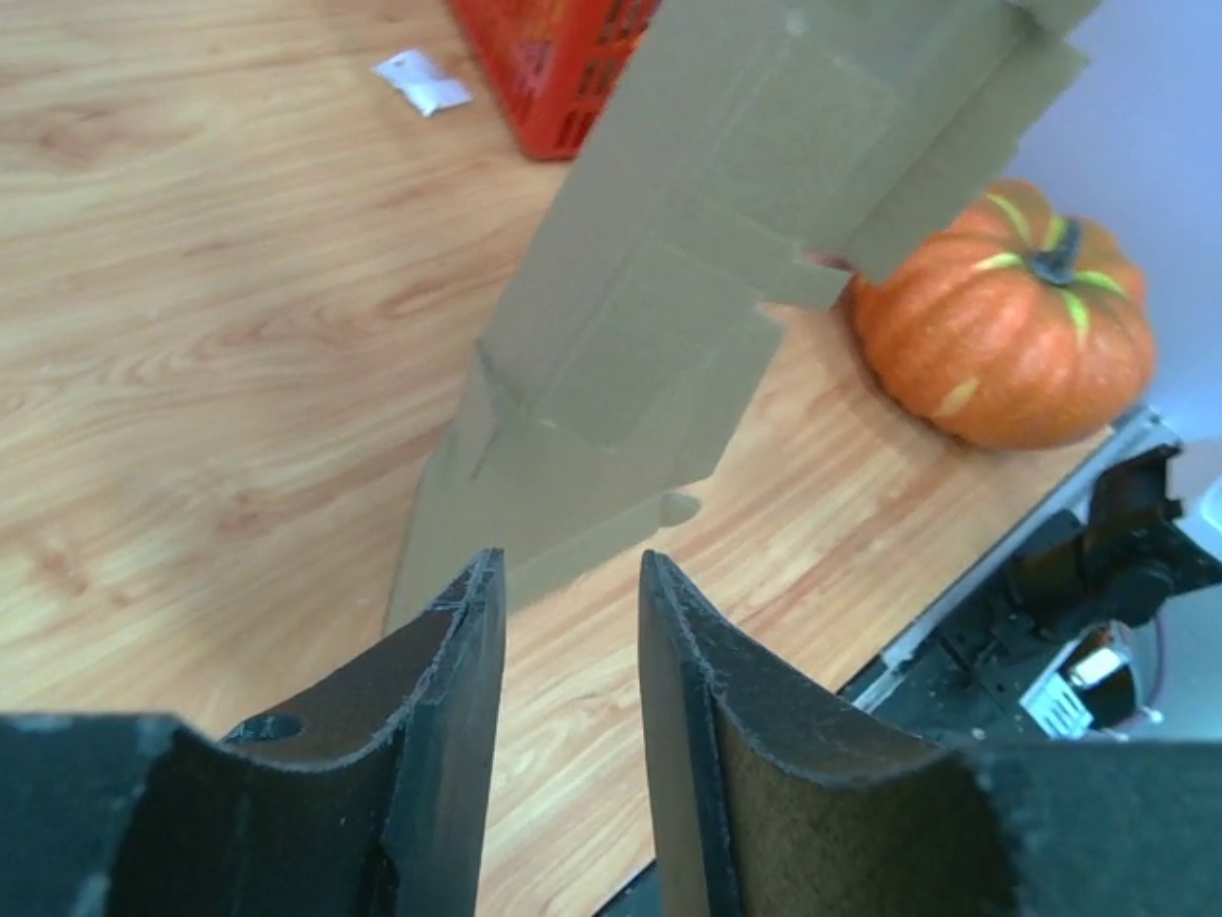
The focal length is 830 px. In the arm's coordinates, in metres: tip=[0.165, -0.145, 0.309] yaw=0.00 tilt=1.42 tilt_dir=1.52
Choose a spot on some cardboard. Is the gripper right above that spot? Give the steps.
Cardboard: pixel (814, 123)
Where the gripper would land: (373, 799)
Gap right in the image ~ 0.044 m
Gap up in the image ~ 0.096 m
Image right, in the arm's axes = (cos(yaw), sin(yaw)) = (cos(0.00), sin(0.00)) = (1.000, 0.000)
Image up, in the arm's axes = (-sin(yaw), cos(yaw)) = (0.000, 1.000)
Move = gap right * image right + gap up * image up = 0.044 * (1.000, 0.000) + 0.096 * (0.000, 1.000) = (0.044, 0.096) m
New position = tip + move = (0.165, -0.145) + (0.044, 0.096) = (0.209, -0.049) m
Length of the move = sqrt(0.044**2 + 0.096**2) = 0.106 m
Lined up (within 0.02 m)? 0.106 >= 0.02, so no
